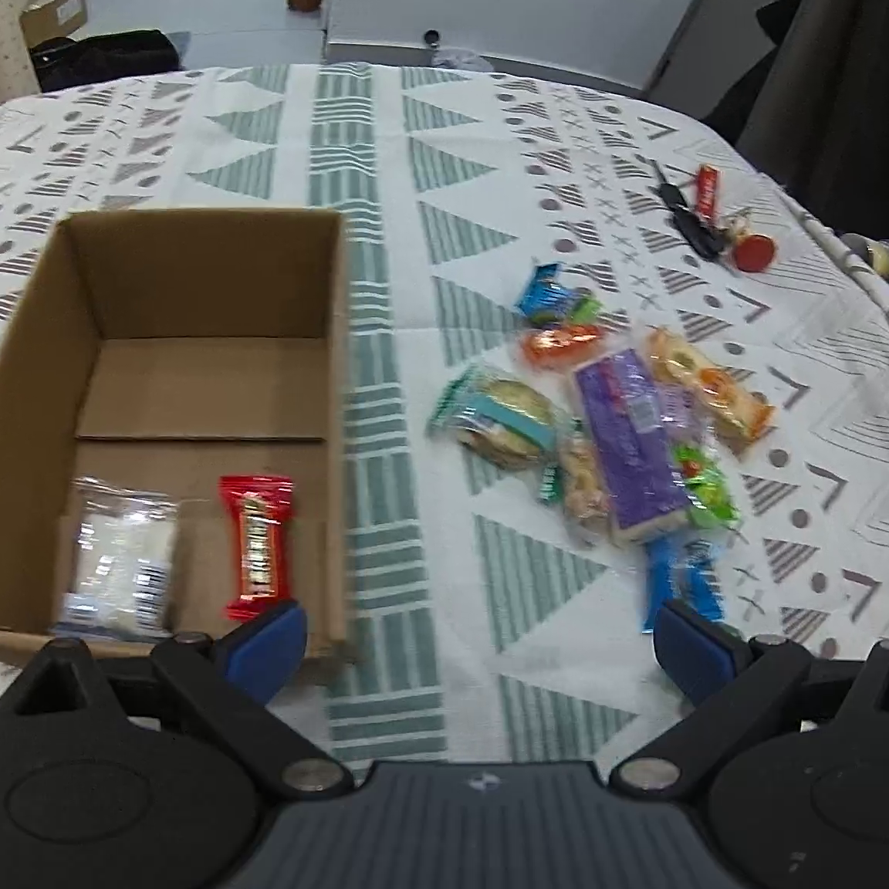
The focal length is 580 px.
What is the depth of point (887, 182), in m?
0.542
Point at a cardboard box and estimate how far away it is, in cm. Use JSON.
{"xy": [172, 352], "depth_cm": 29.4}
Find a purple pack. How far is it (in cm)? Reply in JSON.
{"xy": [613, 387], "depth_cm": 33.0}
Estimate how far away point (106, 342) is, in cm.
28.6
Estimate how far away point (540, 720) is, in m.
0.263
